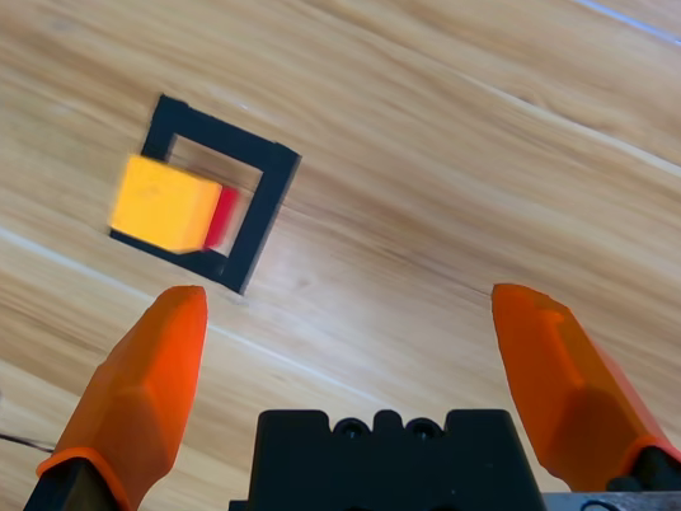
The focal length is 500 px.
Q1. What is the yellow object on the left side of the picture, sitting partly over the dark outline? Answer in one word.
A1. Block

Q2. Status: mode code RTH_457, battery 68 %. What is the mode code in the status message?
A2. The mode code is RTH_457.

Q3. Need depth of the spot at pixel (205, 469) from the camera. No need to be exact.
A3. about 35 cm

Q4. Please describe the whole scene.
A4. A gripper with two orange fingers is held open above a light wood-grain surface. Near the upper left, a block with a yellow face and a red side sits partly over a dark square outline. Much of the rest of the surface is clear.

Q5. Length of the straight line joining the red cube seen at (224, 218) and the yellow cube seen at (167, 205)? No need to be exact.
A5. about 7 cm

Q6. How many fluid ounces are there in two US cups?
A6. There are 16 US fluid ounces in two US cups.

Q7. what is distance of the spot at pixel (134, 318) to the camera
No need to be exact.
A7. about 34 cm

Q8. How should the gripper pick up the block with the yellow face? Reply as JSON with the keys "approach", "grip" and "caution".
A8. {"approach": "move over the block and line the fingers up with two opposite sides", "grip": "close gently until both fingers touch", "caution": "avoid dragging the dark square outline beneath it"}

